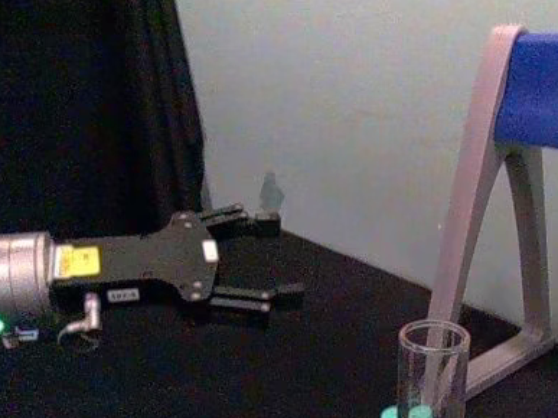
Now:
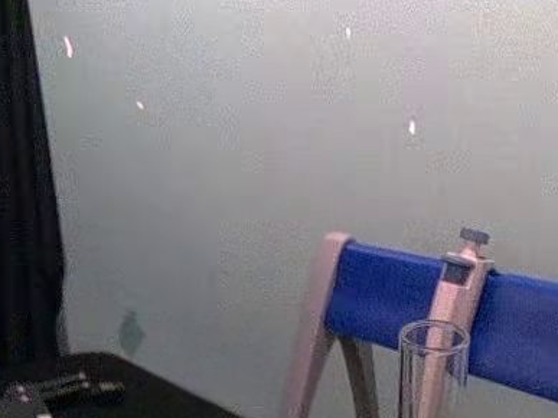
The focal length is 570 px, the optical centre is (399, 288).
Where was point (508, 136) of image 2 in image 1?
out of view
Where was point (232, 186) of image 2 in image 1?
[367, 16]
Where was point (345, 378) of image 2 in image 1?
[500, 220]
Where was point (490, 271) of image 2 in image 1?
out of view
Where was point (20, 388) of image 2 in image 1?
[183, 216]
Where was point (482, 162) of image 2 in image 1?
out of view
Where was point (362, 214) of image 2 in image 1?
[522, 21]
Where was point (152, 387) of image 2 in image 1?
[296, 246]
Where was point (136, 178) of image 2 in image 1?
[264, 26]
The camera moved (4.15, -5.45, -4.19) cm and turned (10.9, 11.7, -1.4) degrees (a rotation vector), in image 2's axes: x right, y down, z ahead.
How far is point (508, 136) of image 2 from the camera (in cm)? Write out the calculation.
In image 1: out of view, so can't triangulate
Depth by eye ≈ 45.6 cm
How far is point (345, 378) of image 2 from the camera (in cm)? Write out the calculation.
In image 1: (500, 220)
Lens distortion: small
With the camera's turn undone = (500, 220) rotated by (-10.9, -11.7, 1.4) degrees = (382, 330)
Parallax in y = 330 − 378 = -48 px
Pixels from centre = 330 − 288 = 42 px
Depth = (focal length × move down − pixels from centre × move ahead) / parallax = (570 × (-5.45) − 42 × (-4.19)) / (-48) = (-3106.5 − (-175.98)) / (-48) = -2930.52 / (-48) = 61.1 cm
